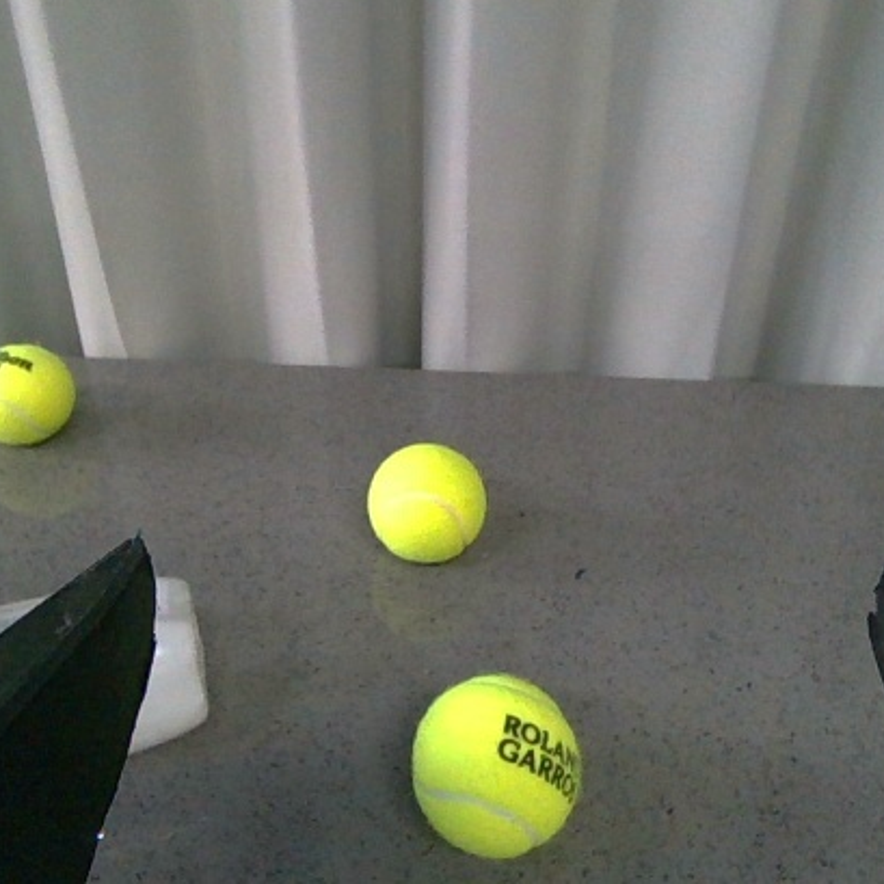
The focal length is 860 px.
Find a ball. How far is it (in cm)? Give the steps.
Location: (498, 759)
Edge pixels: (413, 766), (580, 766)
Apparent size = 580 - 413 = 167 px
Real size ≈ 6.5 cm
Distance = focal length × real size / apparent size = 860 × 6.5 / 167 = 33.5 cm
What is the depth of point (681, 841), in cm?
35.8
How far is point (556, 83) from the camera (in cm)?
59.6
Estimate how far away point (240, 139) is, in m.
0.637
